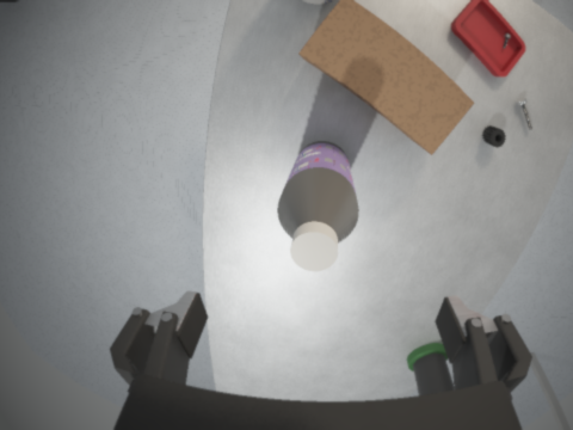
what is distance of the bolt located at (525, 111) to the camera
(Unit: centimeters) Somewhere near 23.4 centimeters.
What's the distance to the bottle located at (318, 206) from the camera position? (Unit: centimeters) Maybe 18.6 centimeters.
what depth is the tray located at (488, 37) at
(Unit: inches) Roughly 8.3 inches from the viewpoint.
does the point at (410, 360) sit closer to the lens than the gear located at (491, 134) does No
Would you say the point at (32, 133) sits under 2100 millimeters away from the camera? Yes
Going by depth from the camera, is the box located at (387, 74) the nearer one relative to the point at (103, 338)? Yes
